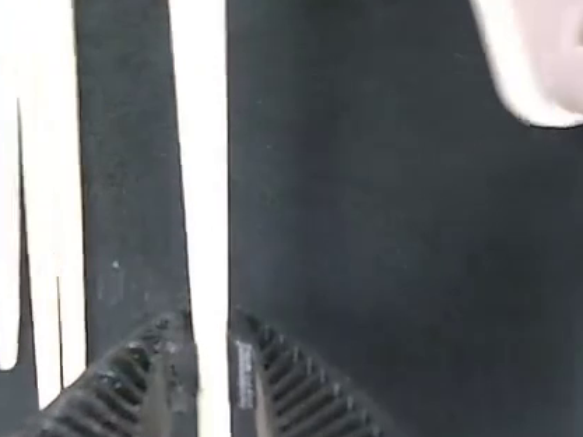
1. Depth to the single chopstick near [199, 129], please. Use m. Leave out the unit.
0.156
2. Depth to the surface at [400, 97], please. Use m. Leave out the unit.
0.165
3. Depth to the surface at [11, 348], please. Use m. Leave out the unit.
0.159
